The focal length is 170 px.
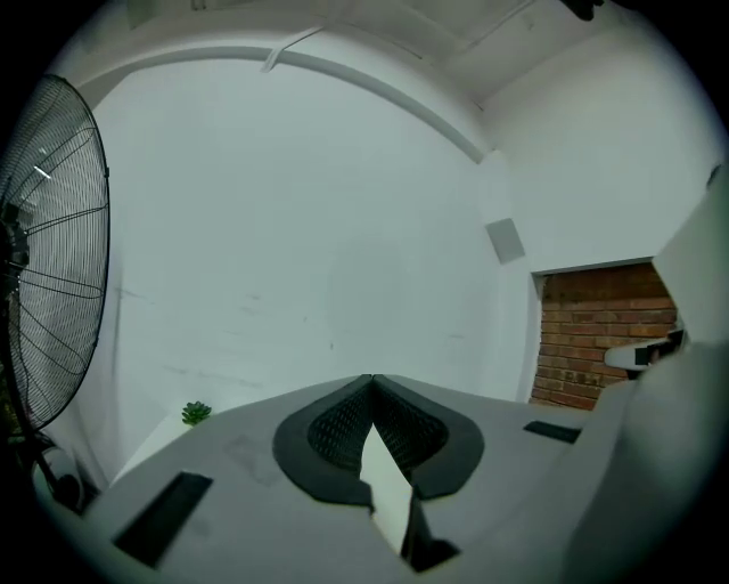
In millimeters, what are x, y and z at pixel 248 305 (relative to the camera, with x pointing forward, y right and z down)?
(333, -261, 28)

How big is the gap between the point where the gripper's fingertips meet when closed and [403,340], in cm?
40.4

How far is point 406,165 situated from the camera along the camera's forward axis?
0.55 m

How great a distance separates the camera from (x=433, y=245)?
570 millimetres

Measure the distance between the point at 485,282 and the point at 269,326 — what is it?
85.2cm

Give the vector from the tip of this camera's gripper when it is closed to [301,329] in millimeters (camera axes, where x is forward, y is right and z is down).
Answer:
(268, -162, 31)

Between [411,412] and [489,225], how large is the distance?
0.96 meters

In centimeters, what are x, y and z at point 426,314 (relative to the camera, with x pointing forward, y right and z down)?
(53.5, 18.8, 7.0)

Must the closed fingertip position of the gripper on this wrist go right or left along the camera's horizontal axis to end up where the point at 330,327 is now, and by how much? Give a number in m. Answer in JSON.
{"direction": "left", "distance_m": 0.098}

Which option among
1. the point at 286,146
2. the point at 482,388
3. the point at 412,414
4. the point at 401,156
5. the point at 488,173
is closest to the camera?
the point at 412,414

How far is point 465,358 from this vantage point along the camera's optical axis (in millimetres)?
611

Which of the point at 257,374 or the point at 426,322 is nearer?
the point at 257,374

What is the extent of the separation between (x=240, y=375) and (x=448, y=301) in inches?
25.58

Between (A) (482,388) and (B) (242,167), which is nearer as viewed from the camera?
(B) (242,167)

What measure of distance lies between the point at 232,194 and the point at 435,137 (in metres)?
0.93

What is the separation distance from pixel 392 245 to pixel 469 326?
459 mm

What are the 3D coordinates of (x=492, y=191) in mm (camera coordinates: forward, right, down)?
(729, 672, -548)

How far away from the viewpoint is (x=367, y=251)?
46.1 cm

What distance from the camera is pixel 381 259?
47.8 centimetres

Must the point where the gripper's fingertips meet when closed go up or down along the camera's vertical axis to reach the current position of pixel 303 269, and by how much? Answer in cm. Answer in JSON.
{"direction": "up", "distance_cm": 10.7}

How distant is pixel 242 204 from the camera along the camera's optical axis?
33.1 cm

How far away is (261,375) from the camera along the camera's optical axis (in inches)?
13.01

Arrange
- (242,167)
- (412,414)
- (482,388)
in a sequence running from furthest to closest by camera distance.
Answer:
(482,388) → (242,167) → (412,414)

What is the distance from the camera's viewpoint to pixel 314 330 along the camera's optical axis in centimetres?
39.1

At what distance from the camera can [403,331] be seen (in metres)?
0.49

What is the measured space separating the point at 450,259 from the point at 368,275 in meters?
0.35

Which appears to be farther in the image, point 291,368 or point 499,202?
point 499,202
